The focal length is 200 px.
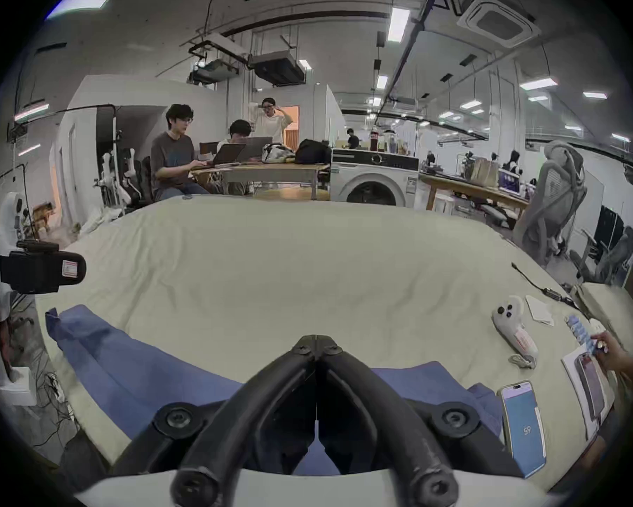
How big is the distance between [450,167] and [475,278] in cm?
773.8

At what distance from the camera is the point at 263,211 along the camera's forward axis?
31.61 inches

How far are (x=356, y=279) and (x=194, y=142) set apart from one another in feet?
18.689

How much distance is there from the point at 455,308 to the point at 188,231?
2.476 ft

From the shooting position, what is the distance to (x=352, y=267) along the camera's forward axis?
42.2 cm

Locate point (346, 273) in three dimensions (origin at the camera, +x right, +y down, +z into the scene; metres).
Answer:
(0.062, 0.041, 0.401)

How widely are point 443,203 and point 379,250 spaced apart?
7.407ft

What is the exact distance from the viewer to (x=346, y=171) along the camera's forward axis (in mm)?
1211

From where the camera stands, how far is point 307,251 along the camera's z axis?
482mm

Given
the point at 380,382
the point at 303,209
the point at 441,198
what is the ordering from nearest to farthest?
the point at 380,382 → the point at 303,209 → the point at 441,198

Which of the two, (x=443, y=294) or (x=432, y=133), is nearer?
(x=443, y=294)

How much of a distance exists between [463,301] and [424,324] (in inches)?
4.90

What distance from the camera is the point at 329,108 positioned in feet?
17.080

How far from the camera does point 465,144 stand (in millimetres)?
5156

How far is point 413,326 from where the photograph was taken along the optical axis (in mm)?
271

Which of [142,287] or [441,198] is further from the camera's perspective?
[441,198]

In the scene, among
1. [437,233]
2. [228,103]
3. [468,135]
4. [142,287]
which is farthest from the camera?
[468,135]

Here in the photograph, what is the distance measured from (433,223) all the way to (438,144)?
24.840ft

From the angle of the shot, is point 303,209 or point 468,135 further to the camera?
point 468,135

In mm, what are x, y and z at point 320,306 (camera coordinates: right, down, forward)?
(6, 85, 312)

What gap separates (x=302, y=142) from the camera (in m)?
1.206

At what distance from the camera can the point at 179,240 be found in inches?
20.07

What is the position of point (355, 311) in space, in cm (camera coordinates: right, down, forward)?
(6.1, 9.2, 30.3)
